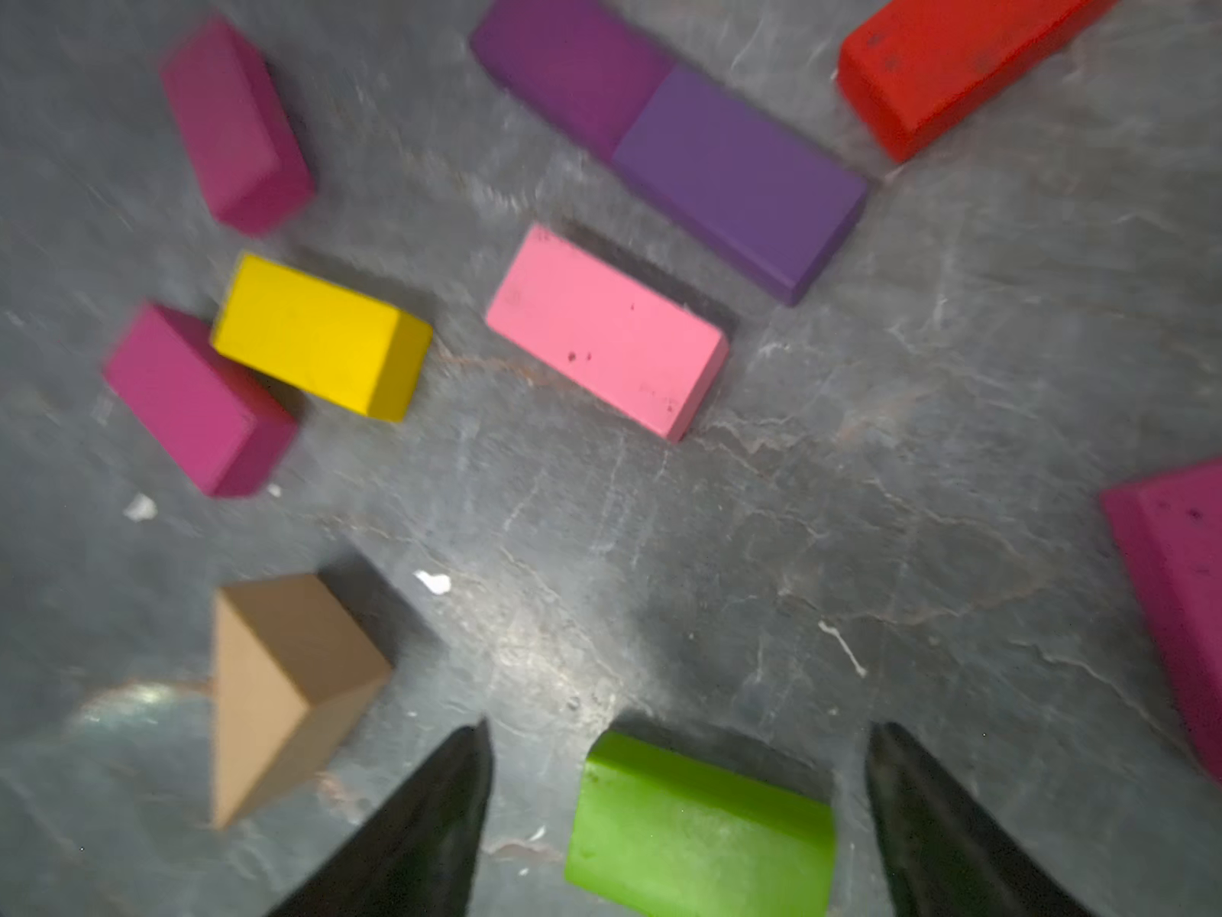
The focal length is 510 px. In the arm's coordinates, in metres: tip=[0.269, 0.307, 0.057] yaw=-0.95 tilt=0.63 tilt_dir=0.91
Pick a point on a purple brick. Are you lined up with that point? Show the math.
Purple brick: at (733, 176)
Where the gripper would land if it went straight down: (715, 686)
Error right in the image ≈ 0.008 m
Error up in the image ≈ 0.119 m
Image right, in the arm's axes = (cos(yaw), sin(yaw)) = (cos(-0.95), sin(-0.95)) = (0.582, -0.813)
Image up, in the arm's axes = (-sin(yaw), cos(yaw)) = (0.813, 0.582)
Move = error right × image right + error up × image up = 0.008 × (0.582, -0.813) + 0.119 × (0.813, 0.582) = (0.101, 0.063) m
Goal = tip + move = (0.269, 0.307) + (0.101, 0.063) = (0.370, 0.370) m
Length of the move = √(0.101² + 0.063²) = 0.119 m
Lined up (within 0.02 m)? 0.119 ≥ 0.02, so no
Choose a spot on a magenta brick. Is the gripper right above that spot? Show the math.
Magenta brick: at (194, 396)
Where the gripper would land if it went straight down: (715, 686)
Error right in the image ≈ -0.159 m
Error up in the image ≈ 0.075 m
Image right, in the arm's axes = (cos(yaw), sin(yaw)) = (cos(-0.95), sin(-0.95)) = (0.582, -0.813)
Image up, in the arm's axes = (-sin(yaw), cos(yaw)) = (0.813, 0.582)
Move = error right × image right + error up × image up = -0.159 × (0.582, -0.813) + 0.075 × (0.813, 0.582) = (-0.032, 0.173) m
Goal = tip + move = (0.269, 0.307) + (-0.032, 0.173) = (0.237, 0.480) m
Length of the move = √((-0.032)² + 0.173²) = 0.176 m
Lined up (within 0.02 m)? 0.176 ≥ 0.02, so no
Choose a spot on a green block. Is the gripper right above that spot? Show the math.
Green block: at (693, 842)
Where the gripper would land if it went straight down: (715, 686)
Error right in the image ≈ -0.004 m
Error up in the image ≈ -0.029 m
Image right, in the arm's axes = (cos(yaw), sin(yaw)) = (cos(-0.95), sin(-0.95)) = (0.582, -0.813)
Image up, in the arm's axes = (-sin(yaw), cos(yaw)) = (0.813, 0.582)
Move = error right × image right + error up × image up = -0.004 × (0.582, -0.813) + (-0.029) × (0.813, 0.582) = (-0.026, -0.014) m
Goal = tip + move = (0.269, 0.307) + (-0.026, -0.014) = (0.243, 0.293) m
Length of the move = √((-0.026)² + (-0.014)²) = 0.030 m
Lined up (within 0.02 m)? 0.030 ≥ 0.02, so no
